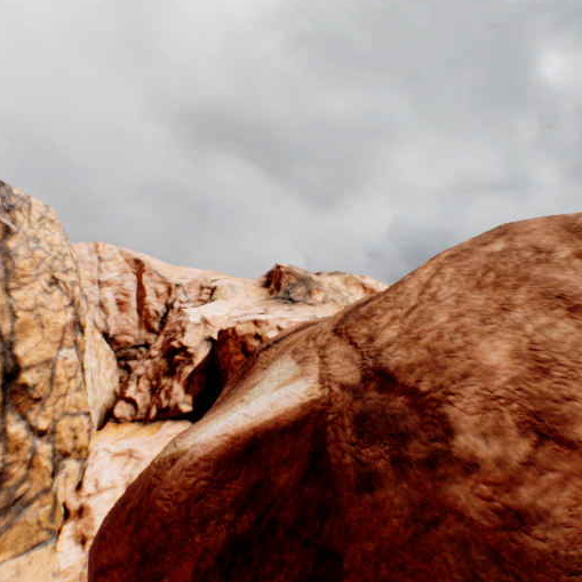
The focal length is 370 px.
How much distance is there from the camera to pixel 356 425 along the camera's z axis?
2.86m

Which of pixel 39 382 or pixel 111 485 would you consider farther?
pixel 111 485

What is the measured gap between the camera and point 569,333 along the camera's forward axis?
2.62 m

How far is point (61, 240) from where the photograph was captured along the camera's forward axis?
2562 cm

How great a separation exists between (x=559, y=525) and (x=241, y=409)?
2.61m

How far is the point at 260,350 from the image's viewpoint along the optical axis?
17.1ft

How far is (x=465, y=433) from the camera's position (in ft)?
7.56

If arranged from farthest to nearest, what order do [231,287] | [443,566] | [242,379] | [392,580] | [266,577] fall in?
[231,287] → [242,379] → [266,577] → [392,580] → [443,566]

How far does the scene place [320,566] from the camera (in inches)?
105

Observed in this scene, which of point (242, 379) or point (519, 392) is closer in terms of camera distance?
point (519, 392)

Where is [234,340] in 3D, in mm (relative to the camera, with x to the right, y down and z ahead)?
(-3768, 3386, 25225)

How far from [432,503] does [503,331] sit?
1418 mm

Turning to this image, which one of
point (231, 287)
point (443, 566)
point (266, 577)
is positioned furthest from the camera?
point (231, 287)

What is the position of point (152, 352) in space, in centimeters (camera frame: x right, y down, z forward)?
(-1119, 506, 3041)

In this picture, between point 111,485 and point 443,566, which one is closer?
point 443,566

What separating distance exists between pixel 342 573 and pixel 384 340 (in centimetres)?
178

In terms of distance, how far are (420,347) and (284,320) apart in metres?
22.2

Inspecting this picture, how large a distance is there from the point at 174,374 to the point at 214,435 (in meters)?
25.9

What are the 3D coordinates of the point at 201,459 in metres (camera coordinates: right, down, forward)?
(-0.82, 1.57, 3.47)

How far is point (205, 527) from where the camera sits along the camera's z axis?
342 cm

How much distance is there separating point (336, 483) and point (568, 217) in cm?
397

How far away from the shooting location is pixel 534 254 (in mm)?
3674

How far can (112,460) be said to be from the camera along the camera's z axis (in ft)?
76.0
